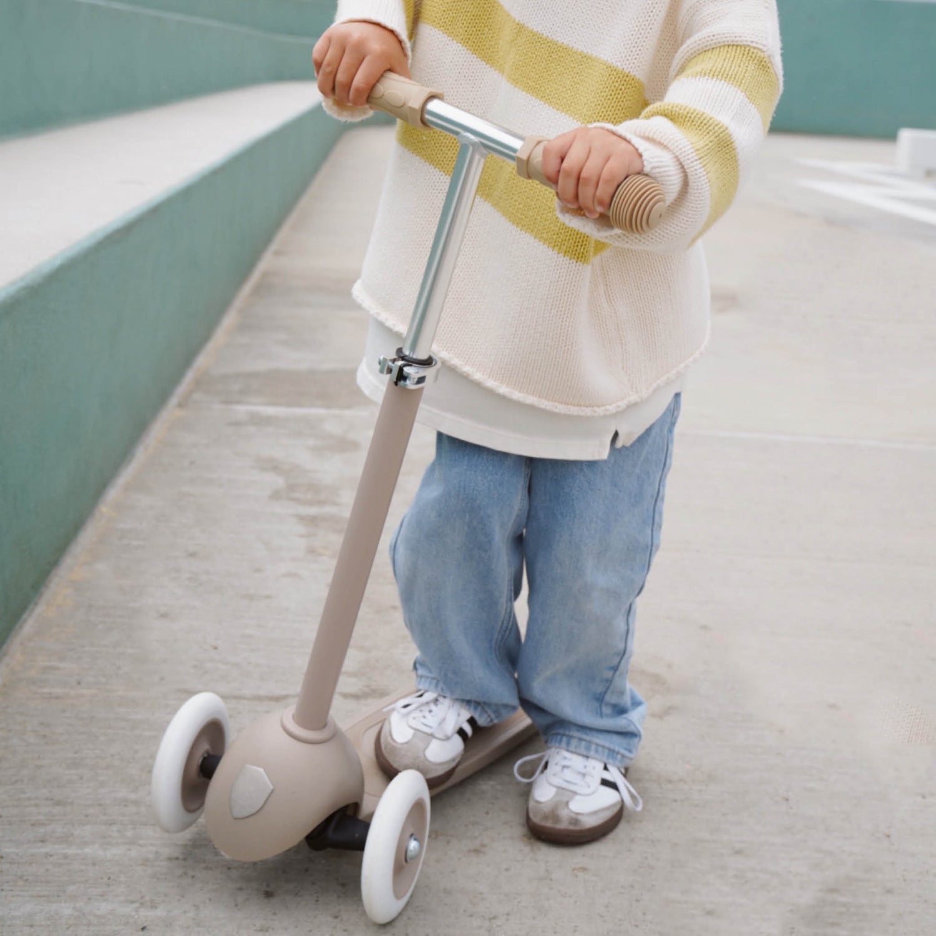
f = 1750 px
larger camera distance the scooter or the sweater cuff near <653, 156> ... the scooter
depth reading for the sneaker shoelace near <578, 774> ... 1.49 m
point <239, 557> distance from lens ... 1.93 m
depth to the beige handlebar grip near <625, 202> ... 1.12 m
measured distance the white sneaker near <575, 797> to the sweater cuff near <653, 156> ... 0.58 m
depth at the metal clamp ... 1.25 m
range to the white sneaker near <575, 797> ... 1.47 m
